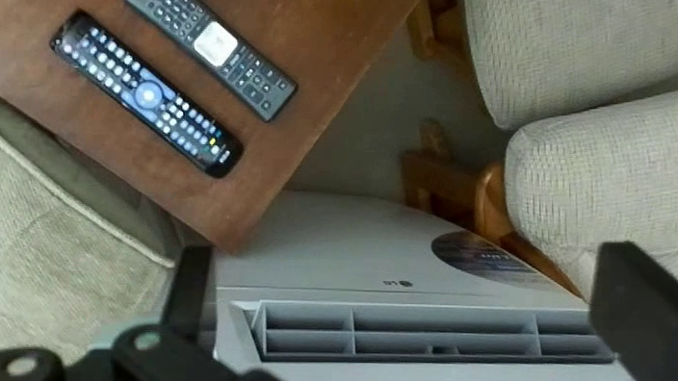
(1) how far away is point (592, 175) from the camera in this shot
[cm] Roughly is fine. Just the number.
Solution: 100
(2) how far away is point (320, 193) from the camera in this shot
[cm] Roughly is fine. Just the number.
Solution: 135
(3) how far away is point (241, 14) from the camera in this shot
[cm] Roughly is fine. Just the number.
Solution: 71
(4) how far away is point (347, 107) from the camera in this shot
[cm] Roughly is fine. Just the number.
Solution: 139
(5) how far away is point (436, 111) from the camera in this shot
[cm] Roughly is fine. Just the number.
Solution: 144
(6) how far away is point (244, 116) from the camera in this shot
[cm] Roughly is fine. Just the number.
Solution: 73
